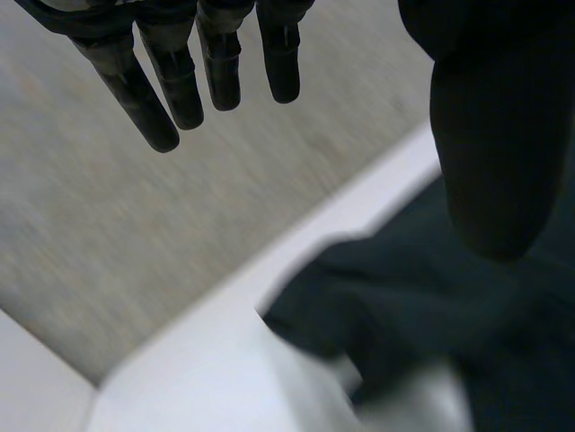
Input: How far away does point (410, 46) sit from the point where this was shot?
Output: 0.689 meters
